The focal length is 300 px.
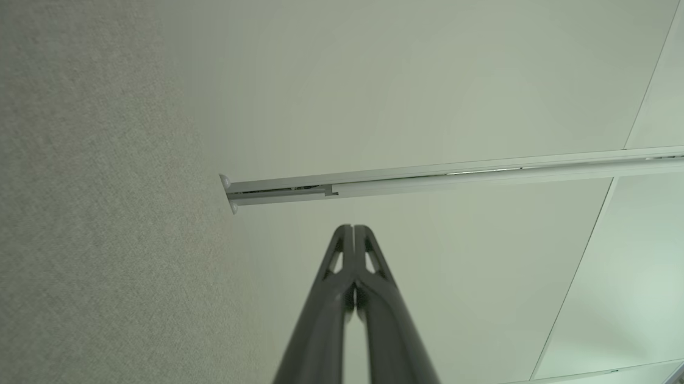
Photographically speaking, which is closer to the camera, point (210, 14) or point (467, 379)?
point (210, 14)

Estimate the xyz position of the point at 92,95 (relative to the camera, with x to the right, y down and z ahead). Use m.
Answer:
(-0.163, -0.064, 0.203)

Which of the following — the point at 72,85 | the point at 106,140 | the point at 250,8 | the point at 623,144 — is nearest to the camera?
the point at 72,85

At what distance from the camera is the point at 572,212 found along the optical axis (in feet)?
2.828

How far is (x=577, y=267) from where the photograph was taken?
927 mm

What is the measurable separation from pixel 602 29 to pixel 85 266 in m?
0.969

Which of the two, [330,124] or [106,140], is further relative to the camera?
[330,124]

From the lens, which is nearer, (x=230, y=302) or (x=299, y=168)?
(x=230, y=302)

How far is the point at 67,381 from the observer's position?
0.496ft

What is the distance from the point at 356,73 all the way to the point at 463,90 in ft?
0.828

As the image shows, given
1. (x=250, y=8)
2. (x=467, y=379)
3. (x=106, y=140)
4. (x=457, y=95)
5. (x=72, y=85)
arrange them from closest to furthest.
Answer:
(x=72, y=85)
(x=106, y=140)
(x=250, y=8)
(x=457, y=95)
(x=467, y=379)

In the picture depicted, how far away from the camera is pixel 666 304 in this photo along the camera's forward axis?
945 millimetres

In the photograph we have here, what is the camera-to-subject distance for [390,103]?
694 millimetres

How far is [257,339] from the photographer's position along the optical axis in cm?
44.7

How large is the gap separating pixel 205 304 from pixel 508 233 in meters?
0.874

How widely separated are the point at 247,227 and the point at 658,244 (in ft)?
4.193

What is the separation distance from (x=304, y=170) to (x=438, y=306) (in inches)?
26.71

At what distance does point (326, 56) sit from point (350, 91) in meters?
0.087

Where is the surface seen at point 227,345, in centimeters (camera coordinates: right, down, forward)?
(-13.2, 17.7, 33.6)

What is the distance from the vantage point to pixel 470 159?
770mm

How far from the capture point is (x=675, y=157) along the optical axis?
77.4 centimetres

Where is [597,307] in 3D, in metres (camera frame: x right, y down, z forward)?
(0.931, 0.418, 0.976)

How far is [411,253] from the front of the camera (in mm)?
896
